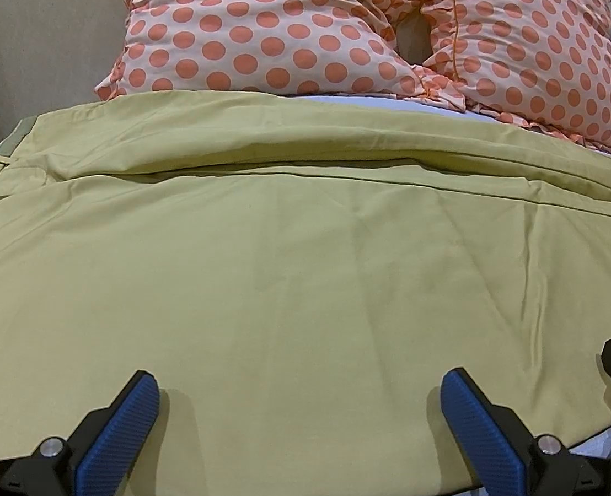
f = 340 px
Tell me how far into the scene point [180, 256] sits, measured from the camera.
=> Point [180, 256] is at a depth of 161 mm.
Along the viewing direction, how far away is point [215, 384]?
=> Relative to the camera, point [215, 384] sits at a depth of 109 mm.
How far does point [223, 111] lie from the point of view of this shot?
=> The depth of point [223, 111] is 327 mm.
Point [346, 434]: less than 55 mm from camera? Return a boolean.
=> false
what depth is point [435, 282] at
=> Point [435, 282] is at a depth of 148 mm.
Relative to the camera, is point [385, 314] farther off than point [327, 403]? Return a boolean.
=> true
